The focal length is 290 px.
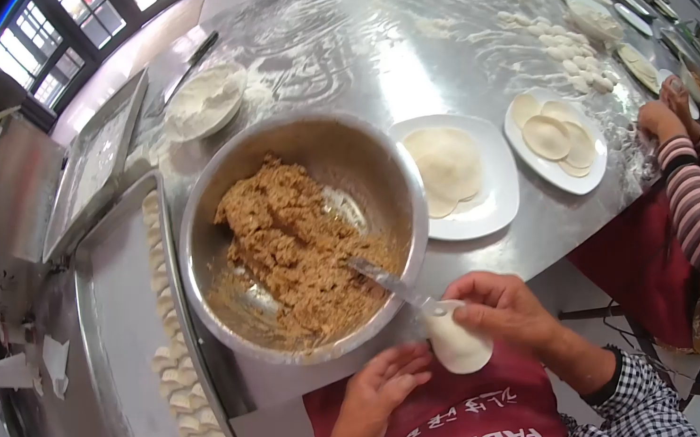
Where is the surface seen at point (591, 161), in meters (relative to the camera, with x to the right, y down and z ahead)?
(0.359, -0.100, 0.320)

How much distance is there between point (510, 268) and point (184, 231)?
0.408m

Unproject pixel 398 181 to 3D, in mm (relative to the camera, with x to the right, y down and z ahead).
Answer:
(51, -39, 302)

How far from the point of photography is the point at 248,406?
0.327 metres

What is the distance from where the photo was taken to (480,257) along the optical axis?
0.328 meters

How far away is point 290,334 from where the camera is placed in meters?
0.296

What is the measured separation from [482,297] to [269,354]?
0.215m

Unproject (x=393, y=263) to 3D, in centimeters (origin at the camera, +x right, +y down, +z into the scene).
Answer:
(4.7, 4.8, 30.6)

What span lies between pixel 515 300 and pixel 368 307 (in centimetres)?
14.4

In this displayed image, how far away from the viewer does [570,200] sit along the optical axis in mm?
324

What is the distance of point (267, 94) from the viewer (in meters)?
0.458

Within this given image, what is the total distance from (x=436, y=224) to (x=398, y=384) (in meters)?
0.188

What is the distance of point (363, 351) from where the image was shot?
32.2cm

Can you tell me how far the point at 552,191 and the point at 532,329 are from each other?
0.227 m

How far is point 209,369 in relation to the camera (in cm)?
33.7

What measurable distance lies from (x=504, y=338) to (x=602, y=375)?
0.135 metres

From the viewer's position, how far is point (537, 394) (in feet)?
0.923

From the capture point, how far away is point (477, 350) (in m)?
0.226
